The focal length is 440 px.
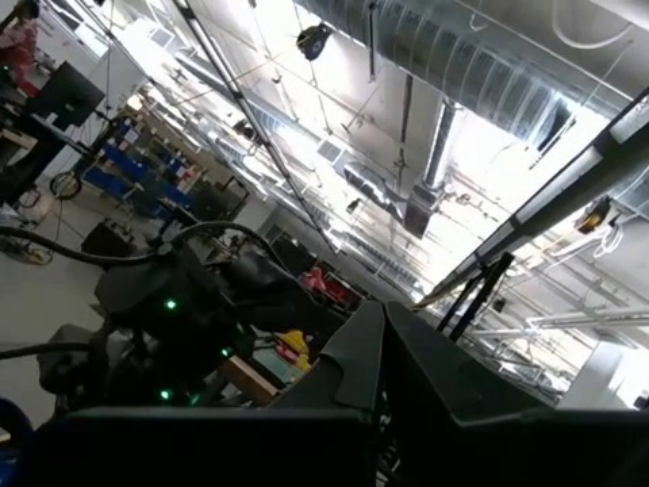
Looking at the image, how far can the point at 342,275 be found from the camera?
591.3 cm

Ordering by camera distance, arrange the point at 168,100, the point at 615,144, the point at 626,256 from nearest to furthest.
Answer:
the point at 615,144 < the point at 626,256 < the point at 168,100

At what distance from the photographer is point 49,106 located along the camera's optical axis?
386.5 centimetres

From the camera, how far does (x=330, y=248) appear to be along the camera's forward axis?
5872 mm

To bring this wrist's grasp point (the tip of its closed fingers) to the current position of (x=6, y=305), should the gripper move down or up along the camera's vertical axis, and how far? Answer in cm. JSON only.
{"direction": "down", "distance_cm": 39.2}

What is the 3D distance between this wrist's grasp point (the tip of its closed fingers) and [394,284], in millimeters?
5683

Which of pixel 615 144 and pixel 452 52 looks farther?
pixel 452 52

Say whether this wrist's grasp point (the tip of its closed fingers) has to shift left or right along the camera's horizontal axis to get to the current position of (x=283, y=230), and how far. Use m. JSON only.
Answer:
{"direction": "left", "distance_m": 0.575}

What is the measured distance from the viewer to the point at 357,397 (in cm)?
6.0

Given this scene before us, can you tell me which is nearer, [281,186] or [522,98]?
[522,98]

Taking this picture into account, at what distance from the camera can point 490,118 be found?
8.655 feet

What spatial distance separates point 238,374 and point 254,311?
1528 millimetres

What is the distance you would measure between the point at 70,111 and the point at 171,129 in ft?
6.095

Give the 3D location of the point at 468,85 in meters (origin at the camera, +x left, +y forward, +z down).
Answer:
(-0.852, 2.547, -0.931)

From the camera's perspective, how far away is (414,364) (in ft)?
0.242

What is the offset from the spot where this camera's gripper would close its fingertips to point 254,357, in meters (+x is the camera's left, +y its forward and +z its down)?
(0.331, 1.896, 0.500)

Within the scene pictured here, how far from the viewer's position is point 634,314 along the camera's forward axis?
3.765 metres

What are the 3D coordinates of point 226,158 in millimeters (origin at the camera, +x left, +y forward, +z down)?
(1299, 5923, -1123)

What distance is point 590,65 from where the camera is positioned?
7.193ft

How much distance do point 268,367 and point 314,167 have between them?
13.871 ft

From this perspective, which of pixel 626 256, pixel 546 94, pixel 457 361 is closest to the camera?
pixel 457 361

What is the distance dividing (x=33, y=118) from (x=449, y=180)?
373.1 centimetres

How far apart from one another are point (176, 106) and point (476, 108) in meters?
4.293

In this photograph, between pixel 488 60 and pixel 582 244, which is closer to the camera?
pixel 488 60

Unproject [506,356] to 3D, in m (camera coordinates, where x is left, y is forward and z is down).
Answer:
(-2.323, 5.447, 1.444)

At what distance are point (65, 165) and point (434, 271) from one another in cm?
435.9

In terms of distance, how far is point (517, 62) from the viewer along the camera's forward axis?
228.1 centimetres
